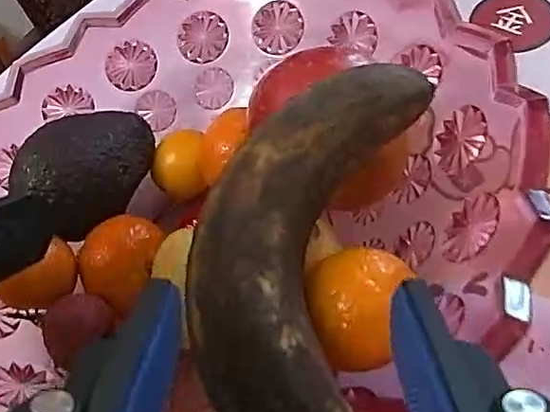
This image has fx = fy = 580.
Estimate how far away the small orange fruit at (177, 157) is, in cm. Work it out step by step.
Real size ≈ 3.4 cm
Opposite edges: (176, 131), (181, 201)
Apparent size = √((181 − 176)² + (201 − 131)²) = 70 px
Distance from the camera = focal length × real size / apparent size = 580 × 3.4 / 70 = 28.2 cm
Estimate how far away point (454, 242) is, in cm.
20.5
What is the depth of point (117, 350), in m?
0.094
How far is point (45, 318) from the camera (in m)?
0.213
